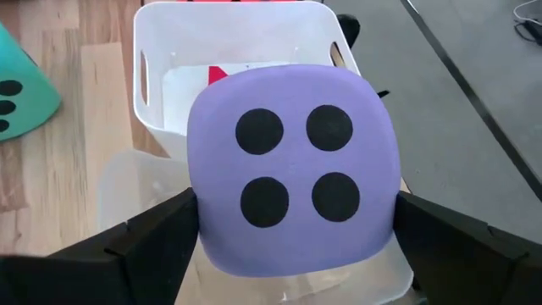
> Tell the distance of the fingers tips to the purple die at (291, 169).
about 1.7 centimeters
